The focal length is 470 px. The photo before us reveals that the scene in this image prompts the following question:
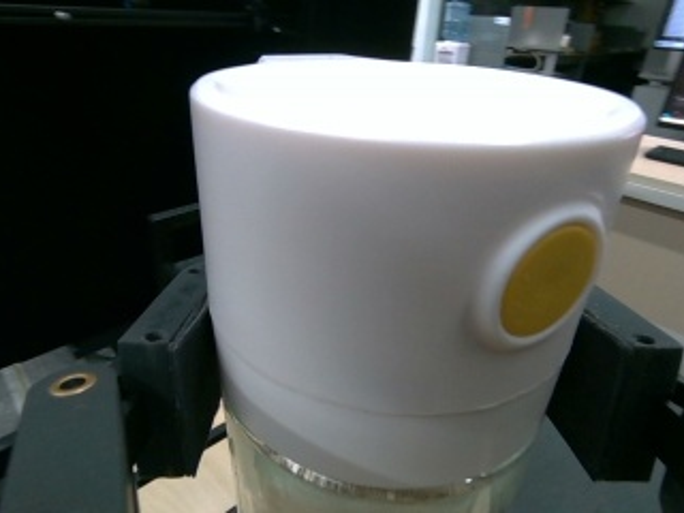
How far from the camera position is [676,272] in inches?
52.03

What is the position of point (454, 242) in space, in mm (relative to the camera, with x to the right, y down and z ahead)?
(12, -1, 49)

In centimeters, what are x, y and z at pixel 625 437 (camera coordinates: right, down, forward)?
(4.5, 2.9, 7.5)

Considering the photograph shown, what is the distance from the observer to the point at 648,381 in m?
0.072

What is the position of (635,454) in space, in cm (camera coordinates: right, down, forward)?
(4.8, 3.2, 7.6)

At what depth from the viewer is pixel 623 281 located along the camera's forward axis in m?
1.438

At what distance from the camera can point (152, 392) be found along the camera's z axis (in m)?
0.070

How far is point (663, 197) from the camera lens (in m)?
1.311

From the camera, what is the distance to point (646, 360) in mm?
71

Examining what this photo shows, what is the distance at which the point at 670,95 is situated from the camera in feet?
8.954

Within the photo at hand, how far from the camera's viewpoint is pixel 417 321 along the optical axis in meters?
0.054

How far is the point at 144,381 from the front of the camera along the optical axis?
69 millimetres
